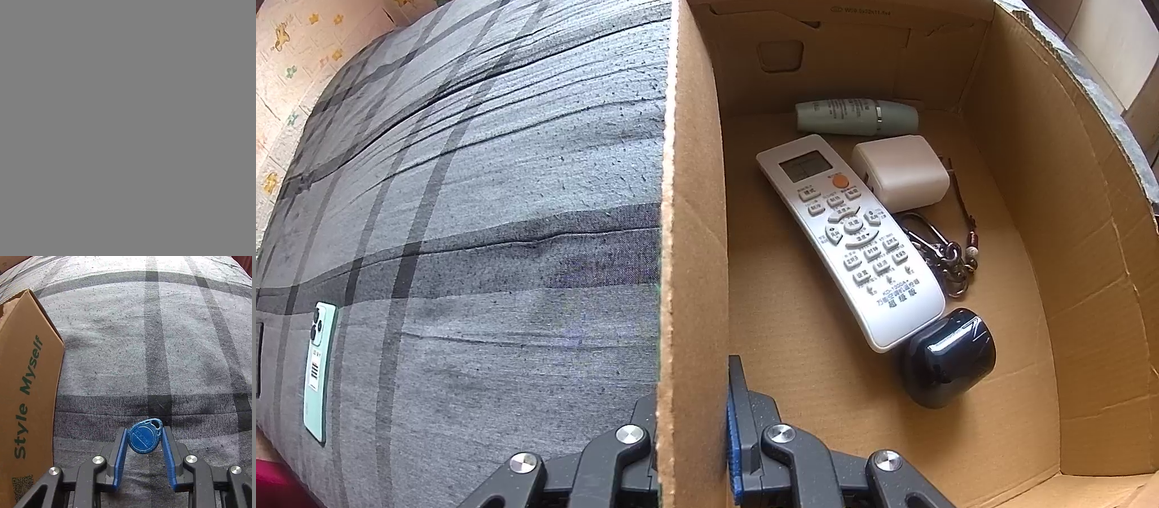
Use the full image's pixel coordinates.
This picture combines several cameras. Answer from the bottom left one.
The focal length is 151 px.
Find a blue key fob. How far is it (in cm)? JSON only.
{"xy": [144, 439], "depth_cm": 11.6}
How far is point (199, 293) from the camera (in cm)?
24.2
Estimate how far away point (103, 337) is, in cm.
20.3
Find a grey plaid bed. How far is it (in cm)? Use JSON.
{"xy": [171, 345], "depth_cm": 19.9}
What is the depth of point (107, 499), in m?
0.138
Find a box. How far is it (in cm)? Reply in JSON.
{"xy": [18, 394], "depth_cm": 10.1}
